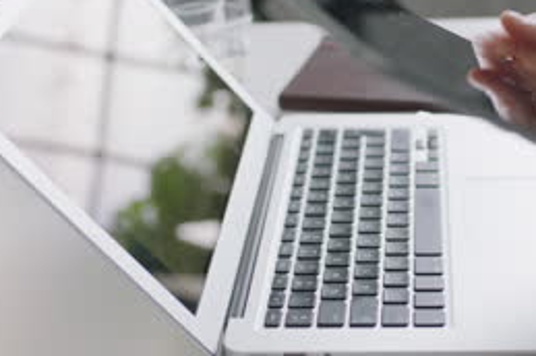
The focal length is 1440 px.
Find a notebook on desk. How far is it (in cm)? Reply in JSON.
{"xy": [350, 87], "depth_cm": 115.0}
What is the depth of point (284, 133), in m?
1.059
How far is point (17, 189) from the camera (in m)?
0.774
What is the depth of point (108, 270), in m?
0.787
